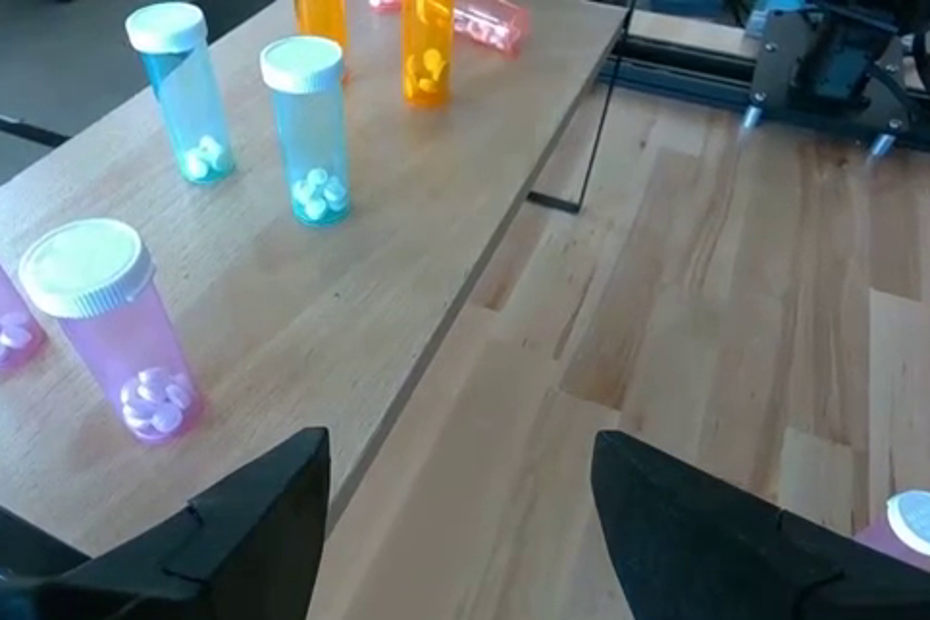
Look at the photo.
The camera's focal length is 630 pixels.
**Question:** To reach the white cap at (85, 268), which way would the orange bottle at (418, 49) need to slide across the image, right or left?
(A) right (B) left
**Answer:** B

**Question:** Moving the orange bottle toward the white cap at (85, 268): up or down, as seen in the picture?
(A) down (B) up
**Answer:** A

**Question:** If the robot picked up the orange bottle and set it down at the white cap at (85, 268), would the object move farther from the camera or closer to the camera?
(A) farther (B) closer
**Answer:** B

